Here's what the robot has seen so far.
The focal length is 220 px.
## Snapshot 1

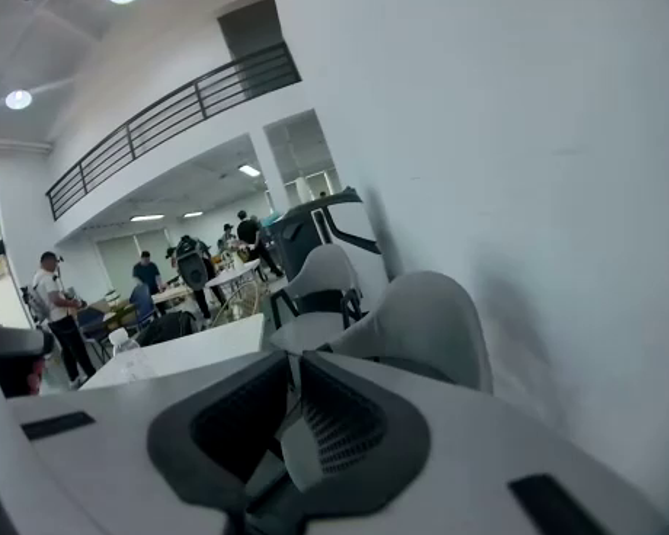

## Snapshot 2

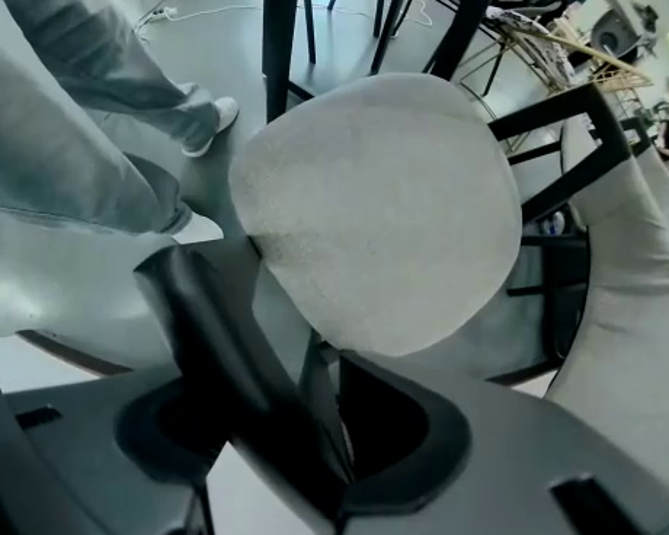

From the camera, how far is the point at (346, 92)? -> about 0.8ft
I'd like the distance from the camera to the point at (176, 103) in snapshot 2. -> about 1.2ft
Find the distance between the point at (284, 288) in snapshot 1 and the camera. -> about 4.2ft
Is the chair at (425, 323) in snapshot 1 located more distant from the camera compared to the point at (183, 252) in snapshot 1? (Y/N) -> N
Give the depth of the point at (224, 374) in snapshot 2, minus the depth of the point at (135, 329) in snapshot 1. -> -6.9ft
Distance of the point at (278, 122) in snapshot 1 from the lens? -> about 8.2ft
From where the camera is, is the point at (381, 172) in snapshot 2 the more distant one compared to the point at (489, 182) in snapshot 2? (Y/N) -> N
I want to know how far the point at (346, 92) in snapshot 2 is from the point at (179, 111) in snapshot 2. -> about 1.5ft
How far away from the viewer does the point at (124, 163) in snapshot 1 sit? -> about 7.9ft
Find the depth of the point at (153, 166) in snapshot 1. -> about 8.0ft
